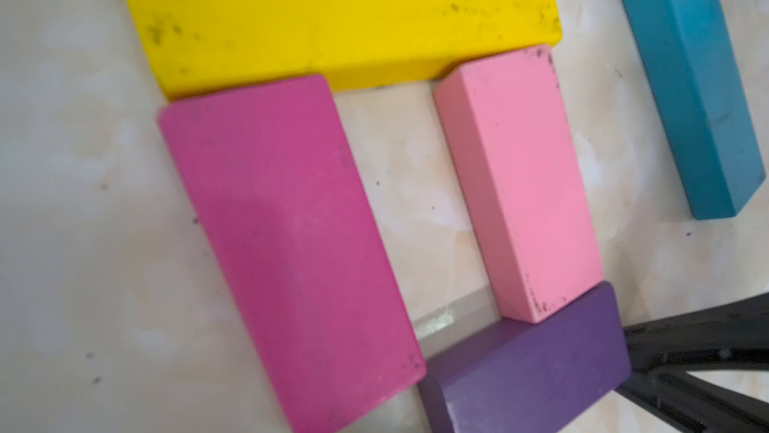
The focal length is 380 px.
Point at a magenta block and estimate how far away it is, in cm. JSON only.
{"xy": [288, 253], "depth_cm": 6.6}
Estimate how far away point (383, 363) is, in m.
0.075
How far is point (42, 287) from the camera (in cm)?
6.2
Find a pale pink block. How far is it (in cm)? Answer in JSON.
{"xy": [520, 189], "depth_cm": 9.0}
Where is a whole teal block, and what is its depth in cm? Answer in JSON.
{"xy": [690, 78], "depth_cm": 12.4}
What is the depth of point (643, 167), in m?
0.134
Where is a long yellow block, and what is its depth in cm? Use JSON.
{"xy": [334, 8], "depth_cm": 6.8}
